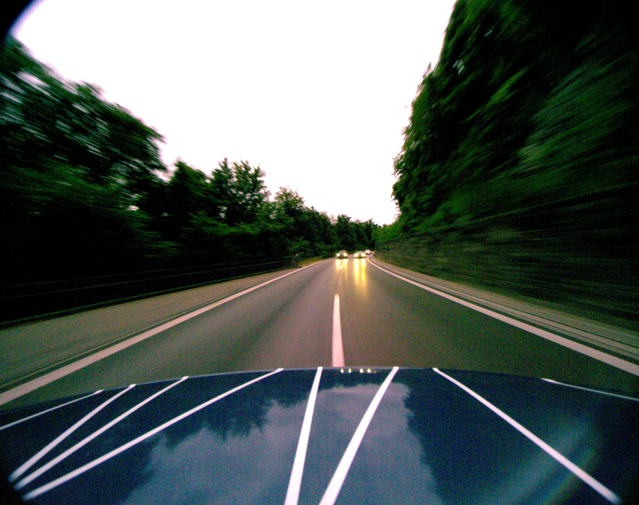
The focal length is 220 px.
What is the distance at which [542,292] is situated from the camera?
542 cm

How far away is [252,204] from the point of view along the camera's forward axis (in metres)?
39.3

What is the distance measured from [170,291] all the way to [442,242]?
48.0 feet

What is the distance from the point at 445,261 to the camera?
10387 mm

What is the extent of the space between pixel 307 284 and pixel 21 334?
948 centimetres

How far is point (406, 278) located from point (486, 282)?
19.5 feet

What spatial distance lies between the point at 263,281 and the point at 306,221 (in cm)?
4629

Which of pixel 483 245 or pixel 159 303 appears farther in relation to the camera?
pixel 159 303

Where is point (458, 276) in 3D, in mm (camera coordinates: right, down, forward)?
(5670, 892, 9218)

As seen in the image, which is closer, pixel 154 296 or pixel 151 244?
pixel 154 296

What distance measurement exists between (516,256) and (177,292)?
48.3 feet

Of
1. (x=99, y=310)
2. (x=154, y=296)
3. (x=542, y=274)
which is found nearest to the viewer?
(x=542, y=274)

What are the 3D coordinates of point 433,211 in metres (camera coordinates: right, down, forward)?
(13.36, -5.11, 26.53)

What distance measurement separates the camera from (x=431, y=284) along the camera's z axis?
34.2ft

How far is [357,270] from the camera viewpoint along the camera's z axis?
18734mm

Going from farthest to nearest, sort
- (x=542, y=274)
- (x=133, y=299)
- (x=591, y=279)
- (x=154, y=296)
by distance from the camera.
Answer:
1. (x=154, y=296)
2. (x=133, y=299)
3. (x=542, y=274)
4. (x=591, y=279)

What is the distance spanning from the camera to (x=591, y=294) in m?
4.37

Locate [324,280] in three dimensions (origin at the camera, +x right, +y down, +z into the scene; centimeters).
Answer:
(22, 148, 1309)

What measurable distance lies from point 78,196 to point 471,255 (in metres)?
18.2

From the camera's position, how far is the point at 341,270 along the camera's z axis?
1923 centimetres

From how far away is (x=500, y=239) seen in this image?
687 cm

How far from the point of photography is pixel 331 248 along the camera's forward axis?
74.0m

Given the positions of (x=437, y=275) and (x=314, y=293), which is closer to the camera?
(x=314, y=293)
